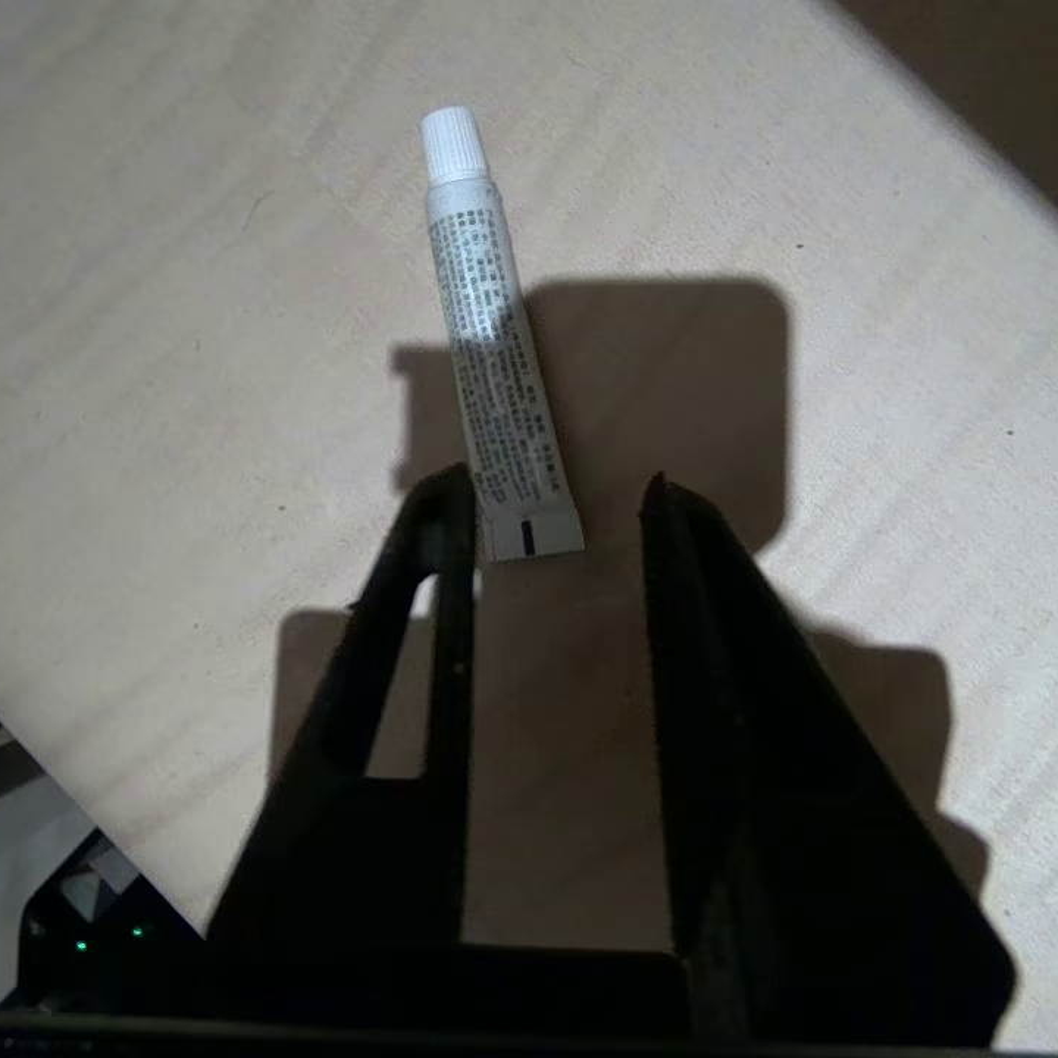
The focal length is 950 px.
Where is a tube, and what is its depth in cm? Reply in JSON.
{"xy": [497, 338], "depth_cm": 15.8}
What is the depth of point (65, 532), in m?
0.177
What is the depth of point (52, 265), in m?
0.171
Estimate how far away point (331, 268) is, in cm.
16.5
